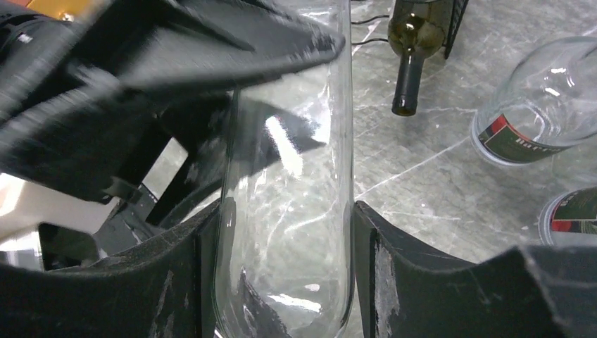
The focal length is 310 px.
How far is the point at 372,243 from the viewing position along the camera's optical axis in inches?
3.62

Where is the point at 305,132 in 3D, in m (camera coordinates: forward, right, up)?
(0.147, 0.001, 0.017)

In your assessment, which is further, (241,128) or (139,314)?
(241,128)

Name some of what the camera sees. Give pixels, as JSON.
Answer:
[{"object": "labelled clear bottle", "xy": [536, 105]}]

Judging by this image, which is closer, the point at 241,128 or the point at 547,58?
the point at 241,128

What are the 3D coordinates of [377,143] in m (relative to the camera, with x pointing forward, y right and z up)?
(0.424, 0.102, 0.034)

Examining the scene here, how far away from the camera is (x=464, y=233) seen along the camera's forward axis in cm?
37.8

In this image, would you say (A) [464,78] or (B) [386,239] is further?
(A) [464,78]

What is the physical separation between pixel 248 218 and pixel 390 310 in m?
0.076

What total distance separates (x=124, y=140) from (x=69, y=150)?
3.9cm

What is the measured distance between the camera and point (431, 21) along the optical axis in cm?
36.4

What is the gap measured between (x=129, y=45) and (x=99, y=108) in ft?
0.099

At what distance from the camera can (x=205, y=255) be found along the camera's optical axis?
0.100 meters

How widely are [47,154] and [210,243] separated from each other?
6.0 cm

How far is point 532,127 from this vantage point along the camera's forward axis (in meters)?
0.272

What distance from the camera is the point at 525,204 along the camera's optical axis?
1.209 feet

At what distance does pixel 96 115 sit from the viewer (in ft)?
0.331

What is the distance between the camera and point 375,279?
8.6 cm
